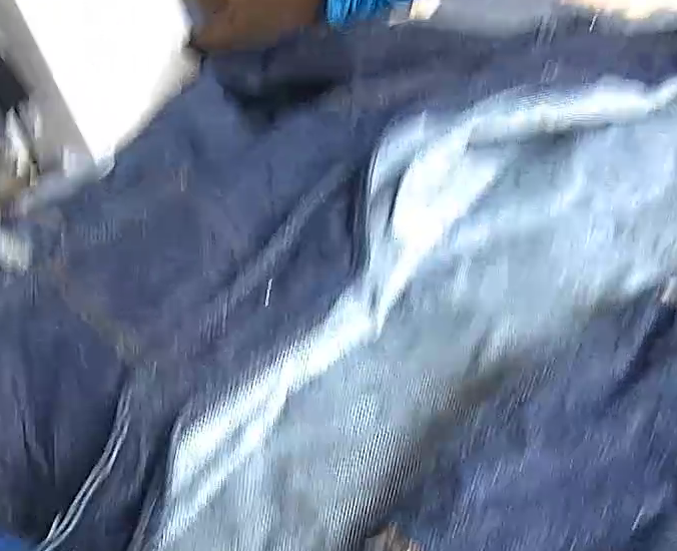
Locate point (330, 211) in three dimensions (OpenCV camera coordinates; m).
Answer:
(-0.003, -0.033, 0.389)

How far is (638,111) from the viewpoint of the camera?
40.9cm

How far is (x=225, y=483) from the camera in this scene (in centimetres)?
26.5

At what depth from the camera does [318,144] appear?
44.2 centimetres

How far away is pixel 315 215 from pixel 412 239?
6.6cm

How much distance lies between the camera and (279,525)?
24.2cm

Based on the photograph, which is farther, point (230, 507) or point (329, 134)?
point (329, 134)

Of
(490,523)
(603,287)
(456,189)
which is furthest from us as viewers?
(456,189)

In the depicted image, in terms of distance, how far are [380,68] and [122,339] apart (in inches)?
9.83

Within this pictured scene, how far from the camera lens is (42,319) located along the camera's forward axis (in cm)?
35.9

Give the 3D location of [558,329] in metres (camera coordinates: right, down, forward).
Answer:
(0.088, 0.018, 0.291)

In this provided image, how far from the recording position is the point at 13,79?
1.739 meters

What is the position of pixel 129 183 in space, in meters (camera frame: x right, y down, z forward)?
(-0.147, -0.070, 0.526)

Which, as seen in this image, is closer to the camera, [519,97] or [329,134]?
[519,97]

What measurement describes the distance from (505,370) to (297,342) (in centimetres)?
8.7

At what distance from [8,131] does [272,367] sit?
1722 millimetres

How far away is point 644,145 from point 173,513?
31.4 cm

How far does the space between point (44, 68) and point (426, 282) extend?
176.7 centimetres

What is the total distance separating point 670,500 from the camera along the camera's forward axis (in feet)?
0.641

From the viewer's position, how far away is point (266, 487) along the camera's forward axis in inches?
10.21

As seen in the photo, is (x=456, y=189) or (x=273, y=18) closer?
(x=456, y=189)

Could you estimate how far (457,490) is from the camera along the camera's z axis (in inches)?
8.42

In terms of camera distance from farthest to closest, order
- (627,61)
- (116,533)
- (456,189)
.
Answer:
(627,61) > (456,189) > (116,533)
